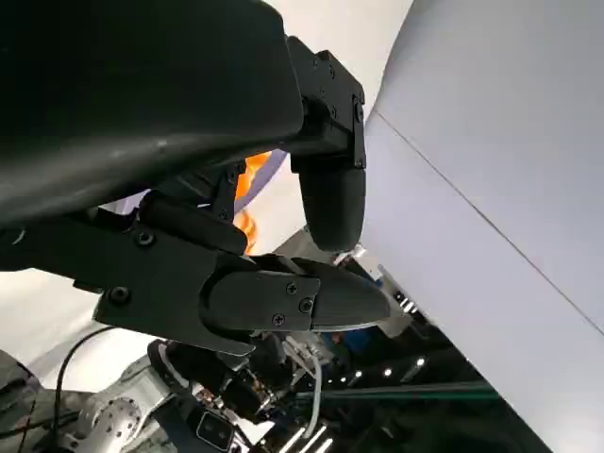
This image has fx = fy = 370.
The estimated depth of the point at [580, 430] from the camera is 666 mm.
The estimated depth of the point at [460, 226] from the camera is 613 mm.
The estimated depth of the point at [560, 396] from the camera is 653 mm.
The estimated depth of the point at [455, 365] from the camera is 3437 mm.
